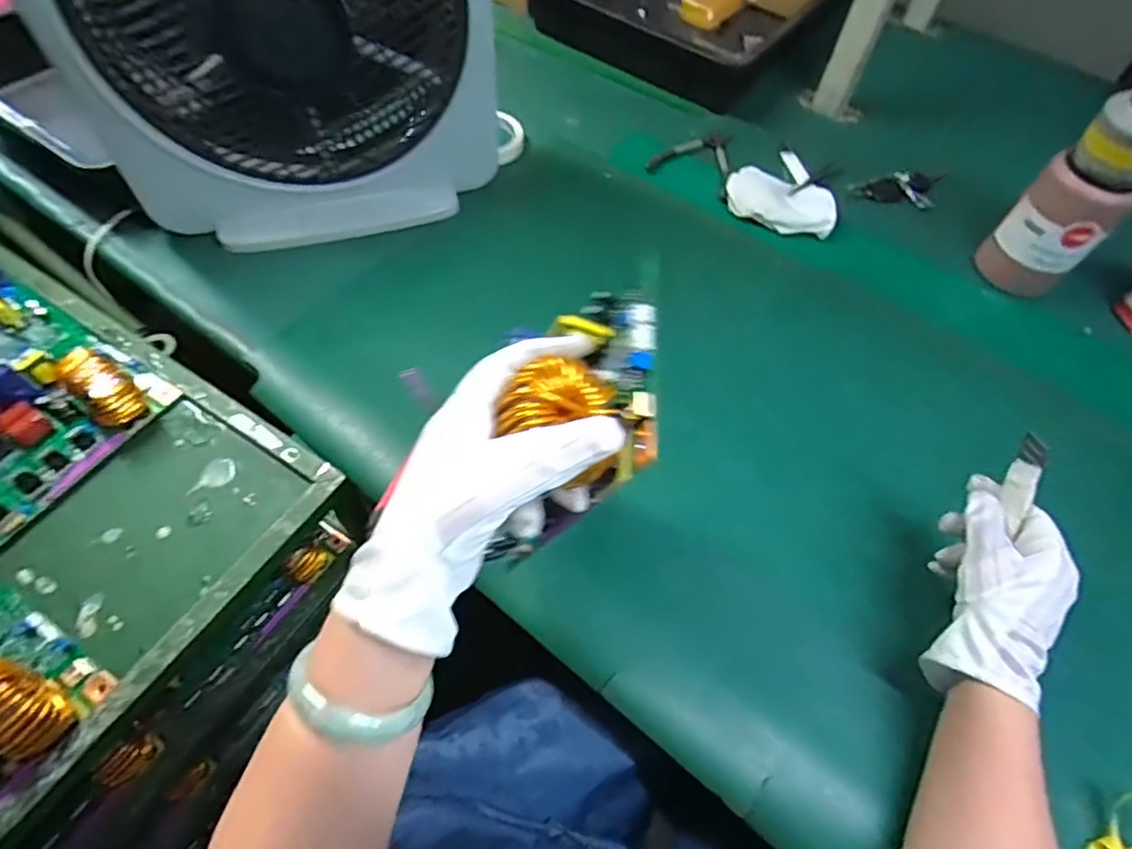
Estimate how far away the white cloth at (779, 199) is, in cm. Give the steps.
Edge pixels: (724, 187), (837, 221)
Real span: about 14.5 cm
Apparent span = sqrt((837 - 724)^2 + (221 - 187)^2) = 118 px
Focal length: about 610 px
Distance = focal length * real span / apparent span = 610 * 14.5 / 118 = 75.0 cm
